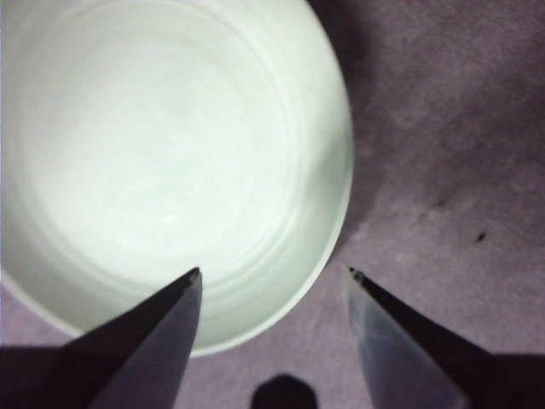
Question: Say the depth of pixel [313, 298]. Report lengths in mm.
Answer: 203 millimeters

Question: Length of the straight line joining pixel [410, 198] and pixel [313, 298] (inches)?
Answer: 2.9 inches

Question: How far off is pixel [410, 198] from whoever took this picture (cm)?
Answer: 17.9 centimeters

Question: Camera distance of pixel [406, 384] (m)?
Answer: 0.089 meters

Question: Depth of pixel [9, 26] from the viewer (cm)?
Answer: 18.8 centimeters

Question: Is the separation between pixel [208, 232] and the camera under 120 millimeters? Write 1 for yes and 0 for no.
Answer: 0

